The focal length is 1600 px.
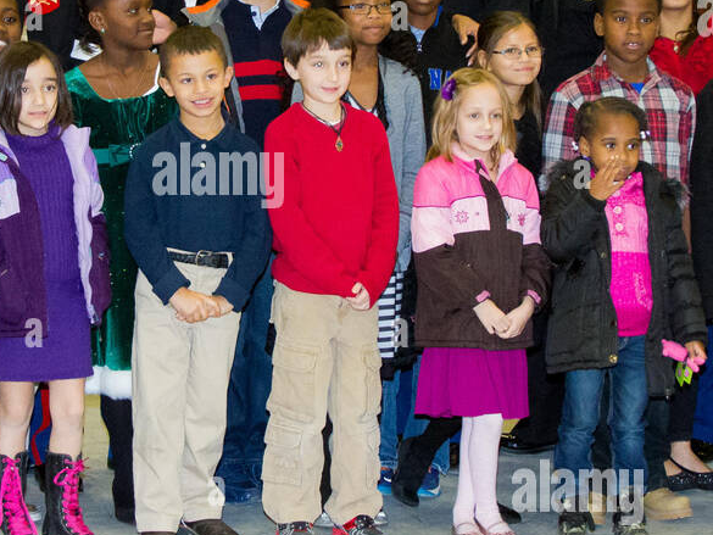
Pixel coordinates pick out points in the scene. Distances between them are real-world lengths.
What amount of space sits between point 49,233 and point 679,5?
7.20ft

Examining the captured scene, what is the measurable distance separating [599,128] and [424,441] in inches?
44.1

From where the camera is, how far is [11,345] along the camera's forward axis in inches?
166

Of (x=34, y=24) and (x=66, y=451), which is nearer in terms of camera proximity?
(x=66, y=451)

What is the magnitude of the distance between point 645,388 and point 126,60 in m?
1.76

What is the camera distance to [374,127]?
4435mm

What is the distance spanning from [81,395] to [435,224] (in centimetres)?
109

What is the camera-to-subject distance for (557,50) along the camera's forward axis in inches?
211

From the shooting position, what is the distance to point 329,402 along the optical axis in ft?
14.9

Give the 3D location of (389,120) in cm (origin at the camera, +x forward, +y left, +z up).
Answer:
(474, -10, 43)

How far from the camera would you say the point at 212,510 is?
4486 mm

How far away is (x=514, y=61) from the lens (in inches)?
185

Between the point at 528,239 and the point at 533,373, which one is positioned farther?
the point at 533,373

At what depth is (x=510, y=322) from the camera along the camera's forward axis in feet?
14.6

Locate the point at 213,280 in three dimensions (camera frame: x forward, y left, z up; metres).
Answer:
(4.32, 0.39, -0.04)

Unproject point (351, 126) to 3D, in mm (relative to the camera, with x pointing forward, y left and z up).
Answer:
(4399, 14, 387)

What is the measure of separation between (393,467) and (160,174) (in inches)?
55.0

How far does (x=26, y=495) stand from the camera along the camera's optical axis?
15.9 ft

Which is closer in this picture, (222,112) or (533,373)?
(222,112)

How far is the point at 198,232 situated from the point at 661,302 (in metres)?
1.37

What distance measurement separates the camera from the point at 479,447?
4.55 metres
